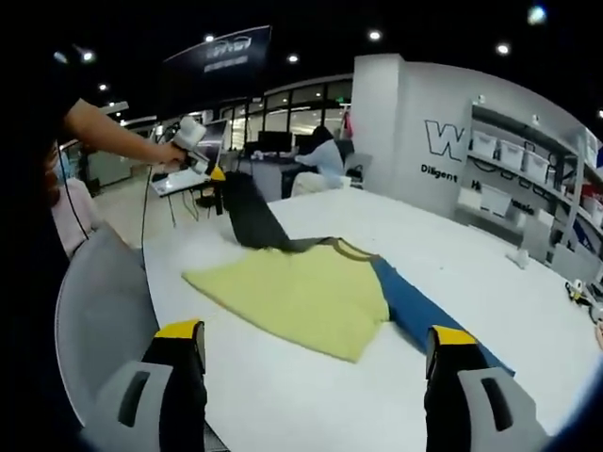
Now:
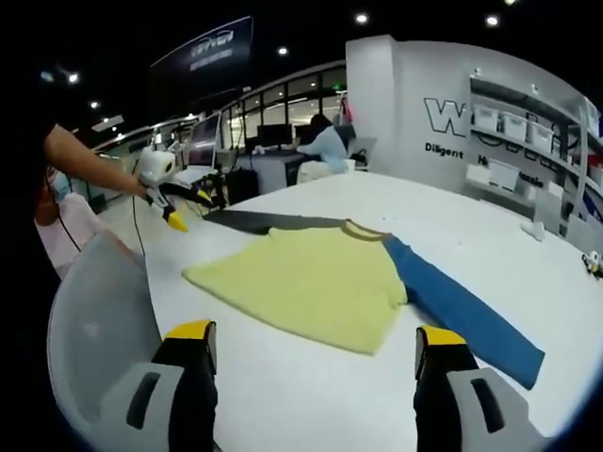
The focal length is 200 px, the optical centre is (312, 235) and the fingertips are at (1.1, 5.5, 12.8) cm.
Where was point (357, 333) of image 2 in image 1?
[342, 343]
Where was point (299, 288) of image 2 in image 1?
[292, 299]
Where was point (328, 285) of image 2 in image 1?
[318, 299]
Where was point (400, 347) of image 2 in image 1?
[381, 357]
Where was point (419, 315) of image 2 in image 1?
[399, 332]
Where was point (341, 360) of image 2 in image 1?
[326, 365]
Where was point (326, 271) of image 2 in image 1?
[317, 286]
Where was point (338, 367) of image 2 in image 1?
[325, 371]
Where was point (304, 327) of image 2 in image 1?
[294, 333]
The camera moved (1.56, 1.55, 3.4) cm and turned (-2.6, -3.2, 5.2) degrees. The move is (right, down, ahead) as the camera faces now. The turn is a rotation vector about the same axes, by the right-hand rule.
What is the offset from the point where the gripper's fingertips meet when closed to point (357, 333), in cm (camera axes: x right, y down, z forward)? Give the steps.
Match in image 1: (342, 343)
Lens distortion: too large to triangulate
Depth ≈ 23.7 cm
Right of the camera ≈ 5.9 cm
Down from the camera ≈ 13.0 cm
Offset = (right, down, depth) - fingertips = (5.9, 13.0, 23.7) - (1.1, 5.5, 12.8) = (4.8, 7.5, 10.9) cm
Between the fingers? no
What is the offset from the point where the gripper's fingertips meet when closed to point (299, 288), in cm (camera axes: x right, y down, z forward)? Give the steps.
Match in image 1: (292, 299)
Lens distortion: small
Corrected for the turn = (292, 299) rotated by (2.6, 3.2, -5.2) degrees = (309, 290)
Parallax in x = 309 - 299 = 10 px
Pixels from centre = 309 - 312 = -3 px
Depth = (focal length * move right - pixels from centre * move ahead) / parallax = (200 * 1.56 - (-3) * 3.4) / 10 = (312 - (-10.2)) / 10 = 322.2 / 10 = 32.2 cm
Right of the camera ≈ -2.2 cm
Down from the camera ≈ 8.8 cm
Offset = (right, down, depth) - fingertips = (-2.2, 8.8, 32.2) - (1.1, 5.5, 12.8) = (-3.3, 3.3, 19.4) cm
Between the fingers? no
